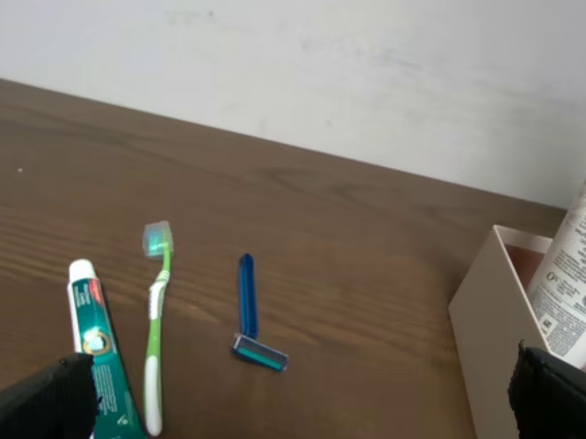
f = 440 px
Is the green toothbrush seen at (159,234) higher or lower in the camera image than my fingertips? higher
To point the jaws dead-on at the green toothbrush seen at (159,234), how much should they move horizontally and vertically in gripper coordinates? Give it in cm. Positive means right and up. [-11.6, -10.2]
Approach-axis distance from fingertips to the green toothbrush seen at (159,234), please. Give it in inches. 10.1
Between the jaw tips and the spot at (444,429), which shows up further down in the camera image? the spot at (444,429)
